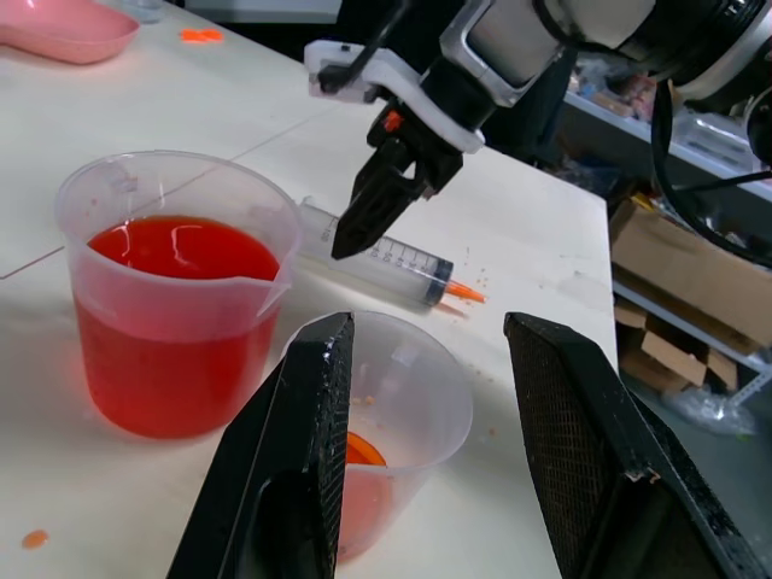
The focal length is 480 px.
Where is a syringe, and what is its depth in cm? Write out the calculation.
Pixel: (395, 265)
Edge pixels: (378, 284), (397, 241)
Span in the image = sqrt((397 - 378)**2 + (284 - 241)**2) = 47 px
True span ~ 3.7 cm
Distance from the camera = focal length * true span / span in the image = 480 * 3.7 / 47 = 37.8 cm
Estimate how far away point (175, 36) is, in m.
0.679
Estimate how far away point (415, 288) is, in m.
0.372
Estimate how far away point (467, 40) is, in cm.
25.0
